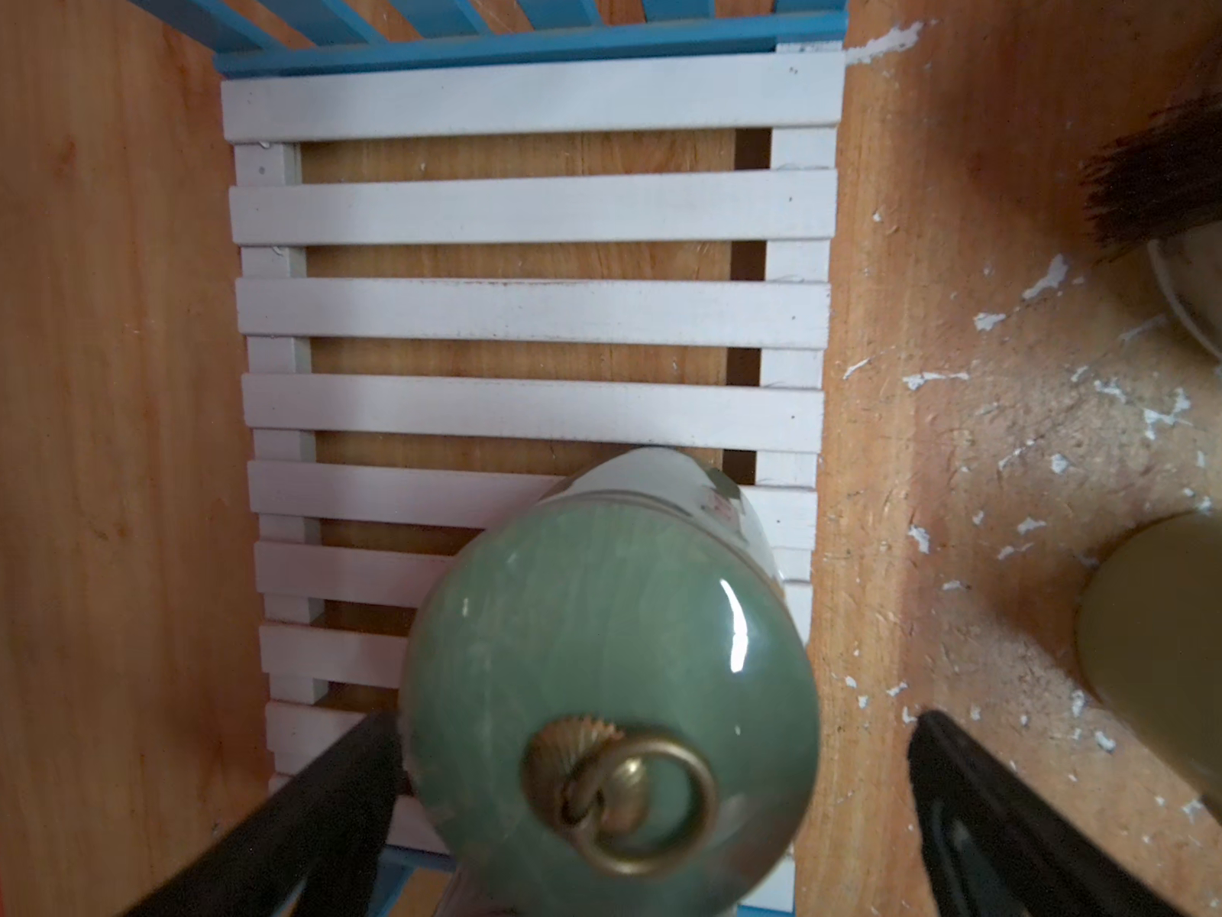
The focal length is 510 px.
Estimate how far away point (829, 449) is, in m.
0.18
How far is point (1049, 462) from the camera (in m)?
0.17
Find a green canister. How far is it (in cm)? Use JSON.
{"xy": [611, 692], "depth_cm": 8.2}
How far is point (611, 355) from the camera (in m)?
0.18
